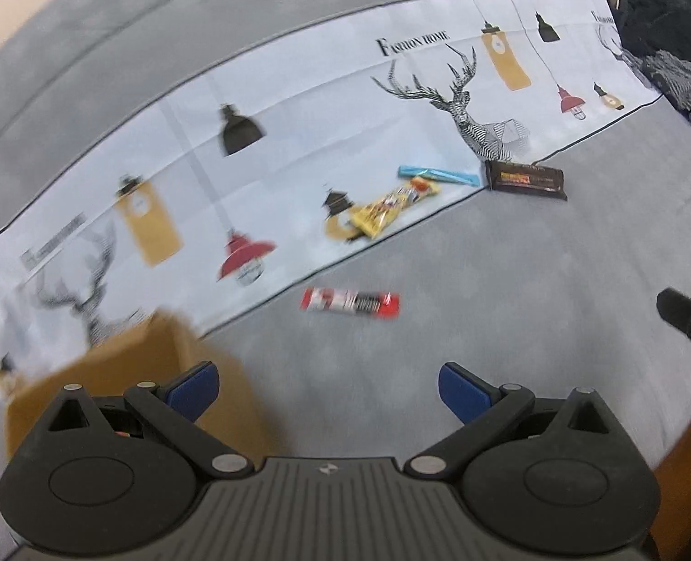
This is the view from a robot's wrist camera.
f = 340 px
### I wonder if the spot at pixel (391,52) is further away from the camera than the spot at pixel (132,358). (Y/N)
Y

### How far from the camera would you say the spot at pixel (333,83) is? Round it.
Around 16 inches

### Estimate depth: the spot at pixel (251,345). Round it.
Around 14 inches

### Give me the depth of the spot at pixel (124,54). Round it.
Around 12 inches

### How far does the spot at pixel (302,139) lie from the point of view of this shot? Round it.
Around 16 inches

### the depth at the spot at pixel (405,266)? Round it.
Around 15 inches

